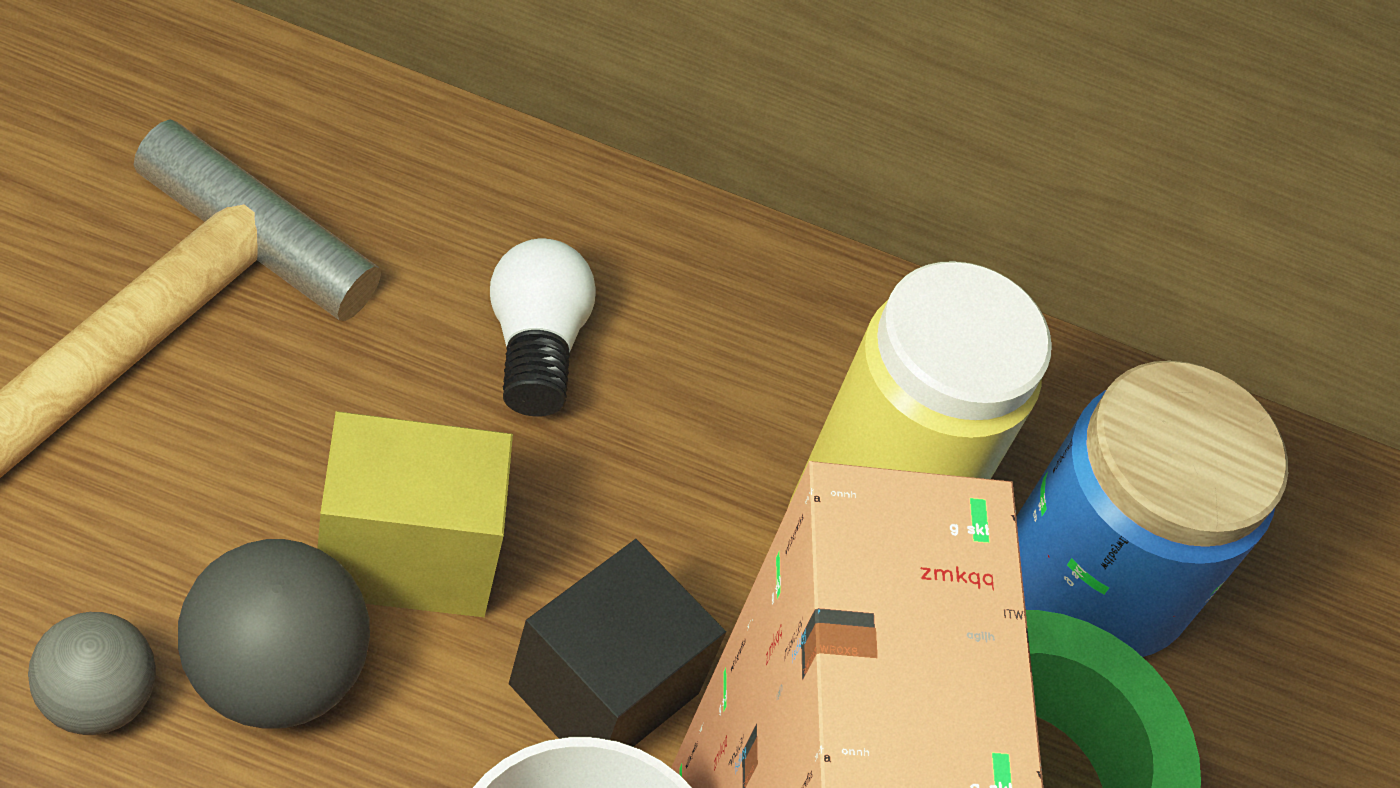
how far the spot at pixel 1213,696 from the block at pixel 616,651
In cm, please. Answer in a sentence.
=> From the spot at pixel 1213,696 to the block at pixel 616,651 it is 25.8 centimetres.
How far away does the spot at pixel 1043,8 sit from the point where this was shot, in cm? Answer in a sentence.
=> Measured from the camera, the spot at pixel 1043,8 is 212.7 centimetres away.
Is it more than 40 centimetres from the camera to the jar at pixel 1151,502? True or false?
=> True.
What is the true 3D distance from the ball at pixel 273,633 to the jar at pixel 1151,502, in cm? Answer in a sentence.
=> Measured point to point, the ball at pixel 273,633 and the jar at pixel 1151,502 are 31.4 centimetres apart.
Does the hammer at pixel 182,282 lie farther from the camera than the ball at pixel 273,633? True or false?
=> True.
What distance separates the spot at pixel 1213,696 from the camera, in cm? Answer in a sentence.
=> From where the picture was taken, the spot at pixel 1213,696 is about 84.2 centimetres away.
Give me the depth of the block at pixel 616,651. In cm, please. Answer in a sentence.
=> In camera coordinates, the block at pixel 616,651 has a depth of 74.1 centimetres.
